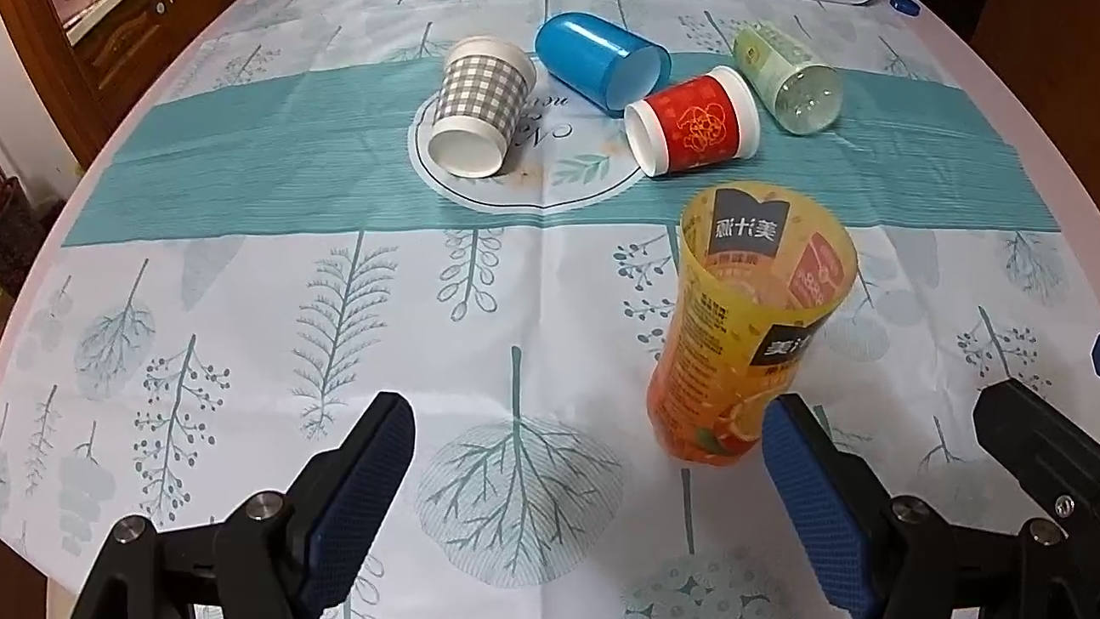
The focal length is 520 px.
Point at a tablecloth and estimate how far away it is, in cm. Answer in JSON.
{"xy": [246, 283], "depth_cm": 30.5}
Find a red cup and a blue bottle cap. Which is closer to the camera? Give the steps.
Red cup: at (696, 122), depth ≈ 32.6 cm
Blue bottle cap: at (906, 5), depth ≈ 60.2 cm
Comparison: 32.6 < 60.2
Closer: red cup
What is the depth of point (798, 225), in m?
0.19
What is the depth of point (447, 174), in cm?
36.7
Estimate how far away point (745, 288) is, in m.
0.20
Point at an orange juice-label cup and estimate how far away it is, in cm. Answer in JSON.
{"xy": [756, 326], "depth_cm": 15.5}
